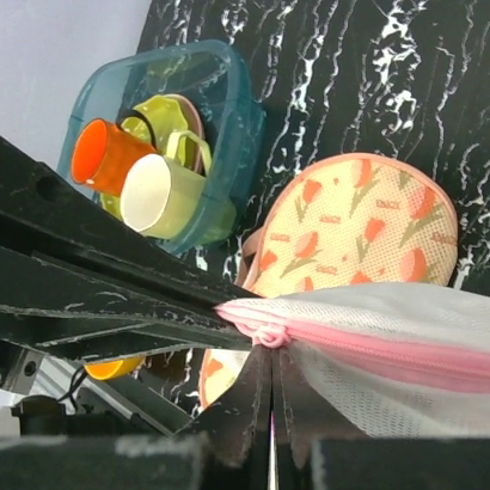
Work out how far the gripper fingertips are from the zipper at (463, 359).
5.7 centimetres.
